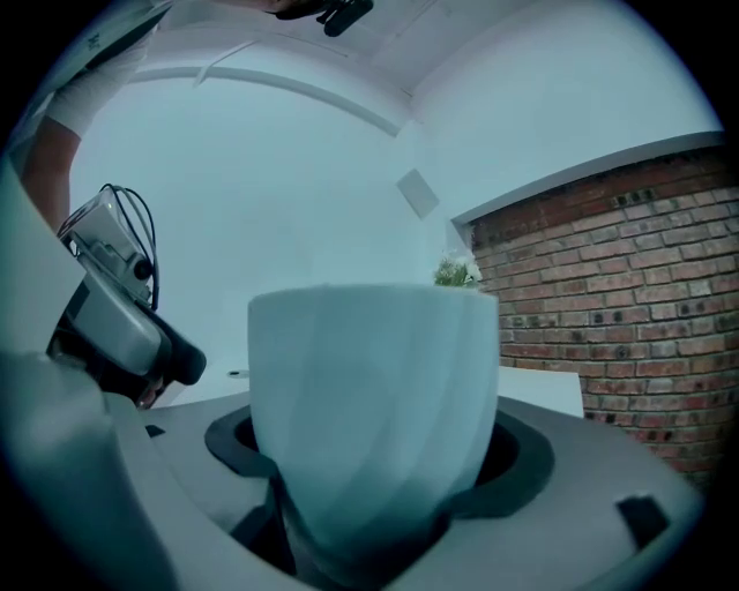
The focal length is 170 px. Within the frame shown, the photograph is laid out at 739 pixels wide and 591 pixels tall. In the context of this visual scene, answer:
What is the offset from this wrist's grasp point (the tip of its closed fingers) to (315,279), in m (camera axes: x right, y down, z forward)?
(-0.169, -0.102, 0.439)

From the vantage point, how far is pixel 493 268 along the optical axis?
2.210ft

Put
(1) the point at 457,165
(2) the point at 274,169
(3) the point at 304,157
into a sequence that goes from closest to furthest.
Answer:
(2) the point at 274,169 < (3) the point at 304,157 < (1) the point at 457,165

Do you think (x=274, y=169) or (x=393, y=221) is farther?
(x=393, y=221)

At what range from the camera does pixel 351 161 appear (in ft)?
2.209

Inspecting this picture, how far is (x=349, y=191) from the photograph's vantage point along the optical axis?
64.8cm

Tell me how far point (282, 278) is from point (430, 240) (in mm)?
643

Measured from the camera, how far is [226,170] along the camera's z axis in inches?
16.10

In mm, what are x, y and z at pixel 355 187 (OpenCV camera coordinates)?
(-64, -454, 665)

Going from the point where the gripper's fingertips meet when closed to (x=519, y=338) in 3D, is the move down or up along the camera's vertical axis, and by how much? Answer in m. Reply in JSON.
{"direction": "down", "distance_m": 0.116}

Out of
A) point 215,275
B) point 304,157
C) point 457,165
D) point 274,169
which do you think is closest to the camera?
point 215,275

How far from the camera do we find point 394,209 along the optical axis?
2.487 ft

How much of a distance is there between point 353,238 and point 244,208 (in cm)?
39.0

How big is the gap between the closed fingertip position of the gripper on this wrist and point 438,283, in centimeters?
44.3

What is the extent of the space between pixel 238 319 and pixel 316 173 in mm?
587

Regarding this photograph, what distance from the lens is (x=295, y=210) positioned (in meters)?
0.532

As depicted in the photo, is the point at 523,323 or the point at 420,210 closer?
the point at 523,323

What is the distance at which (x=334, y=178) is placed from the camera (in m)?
0.618

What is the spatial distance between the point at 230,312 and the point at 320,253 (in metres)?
0.329

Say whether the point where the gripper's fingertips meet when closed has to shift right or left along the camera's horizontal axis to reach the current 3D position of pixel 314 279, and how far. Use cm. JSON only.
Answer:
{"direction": "left", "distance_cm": 17.2}

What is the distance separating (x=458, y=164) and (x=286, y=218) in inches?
32.96

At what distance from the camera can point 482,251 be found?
0.730 metres

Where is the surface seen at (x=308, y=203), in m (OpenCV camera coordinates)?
(-0.218, -0.325, 0.559)

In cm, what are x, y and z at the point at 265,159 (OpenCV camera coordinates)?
(-38.1, -49.0, 47.9)

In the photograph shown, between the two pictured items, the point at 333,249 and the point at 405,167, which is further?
the point at 405,167

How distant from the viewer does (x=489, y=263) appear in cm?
69.5

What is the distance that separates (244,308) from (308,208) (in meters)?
0.393
